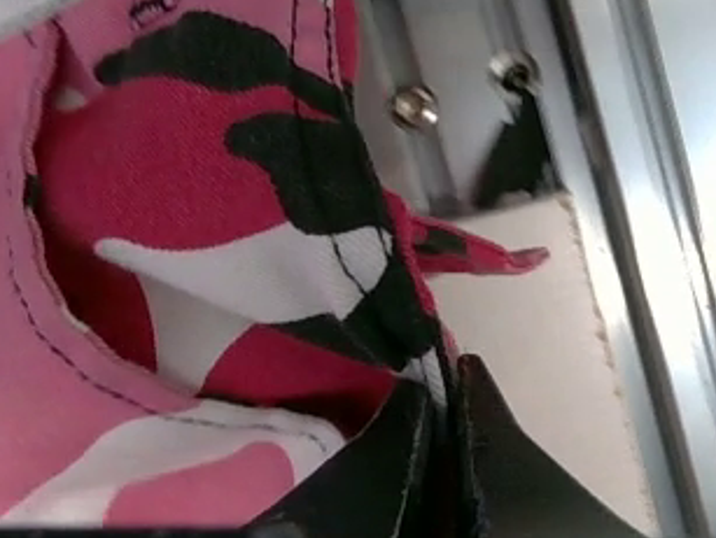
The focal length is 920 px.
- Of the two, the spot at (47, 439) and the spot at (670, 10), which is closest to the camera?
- the spot at (47, 439)
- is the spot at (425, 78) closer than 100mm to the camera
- no
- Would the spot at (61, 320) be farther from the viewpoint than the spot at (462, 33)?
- no
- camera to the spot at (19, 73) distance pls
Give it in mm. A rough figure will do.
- roughly 186mm
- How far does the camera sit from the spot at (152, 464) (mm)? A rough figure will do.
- roughly 158mm
